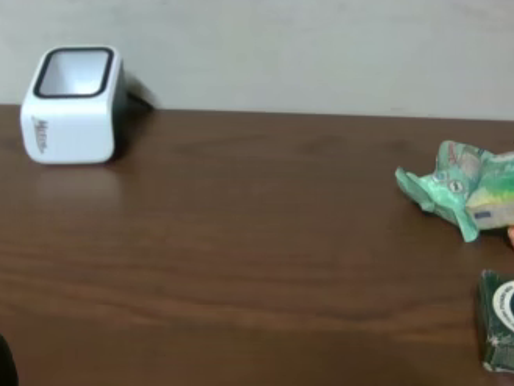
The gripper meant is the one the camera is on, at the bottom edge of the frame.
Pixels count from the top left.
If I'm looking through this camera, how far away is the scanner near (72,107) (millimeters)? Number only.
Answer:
479
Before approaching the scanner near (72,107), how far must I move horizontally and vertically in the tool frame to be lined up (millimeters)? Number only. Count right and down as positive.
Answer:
[-181, 62]
